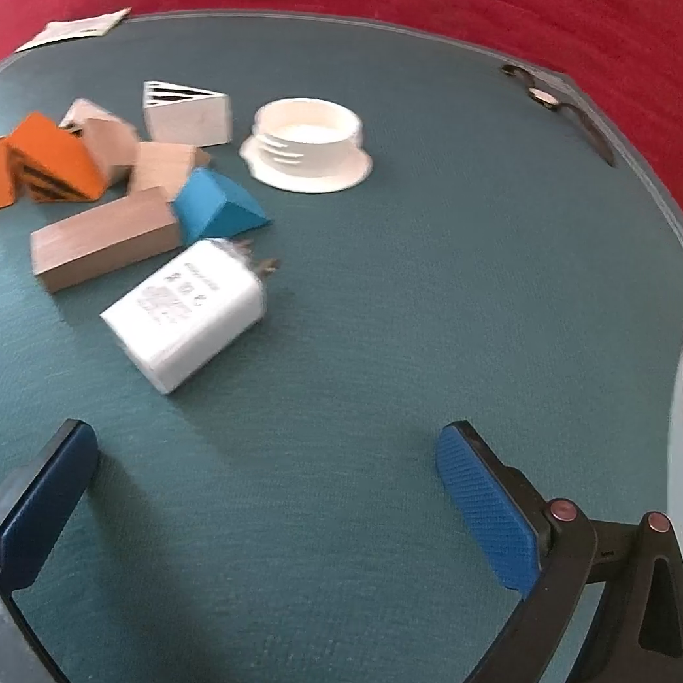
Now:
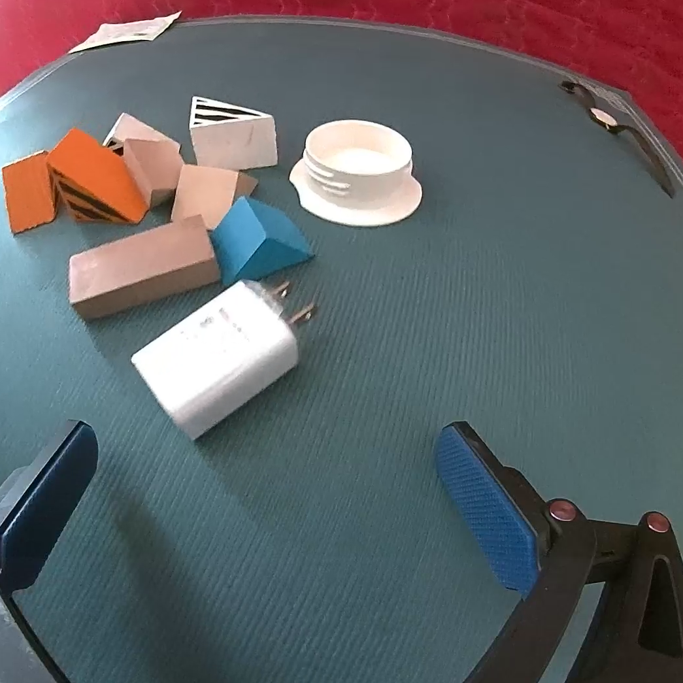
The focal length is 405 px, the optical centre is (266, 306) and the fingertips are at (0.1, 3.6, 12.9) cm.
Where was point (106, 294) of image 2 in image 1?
[71, 262]
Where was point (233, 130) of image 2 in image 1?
[187, 109]
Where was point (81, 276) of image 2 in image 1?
[44, 248]
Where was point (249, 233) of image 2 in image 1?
[208, 200]
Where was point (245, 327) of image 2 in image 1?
[212, 278]
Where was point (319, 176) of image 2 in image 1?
[271, 148]
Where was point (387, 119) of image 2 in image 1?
[332, 98]
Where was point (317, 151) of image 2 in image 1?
[268, 125]
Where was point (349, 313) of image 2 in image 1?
[309, 271]
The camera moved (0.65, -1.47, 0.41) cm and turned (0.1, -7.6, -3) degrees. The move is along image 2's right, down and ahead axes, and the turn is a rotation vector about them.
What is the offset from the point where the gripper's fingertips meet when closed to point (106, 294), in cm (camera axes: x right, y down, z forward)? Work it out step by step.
Match in image 1: (71, 262)
Lens distortion: too large to triangulate
Depth by eye ~ 14.3 cm
Right of the camera ~ -6.0 cm
Down from the camera ~ -0.4 cm
Offset = (right, down, depth) - fingertips = (-6.0, -0.4, 14.3) - (0.1, 3.6, 12.9) = (-6.1, -4.0, 1.4) cm
Between the fingers? no
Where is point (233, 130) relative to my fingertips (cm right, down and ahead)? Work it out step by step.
Match in image 1: (187, 109)
Lens distortion: too large to triangulate
Depth by eye ~ 18.5 cm
Right of the camera ~ -1.6 cm
Down from the camera ~ -8.6 cm
Offset = (right, down, depth) - fingertips = (-1.6, -8.6, 18.5) - (0.1, 3.6, 12.9) = (-1.7, -12.2, 5.6) cm
Between the fingers? no
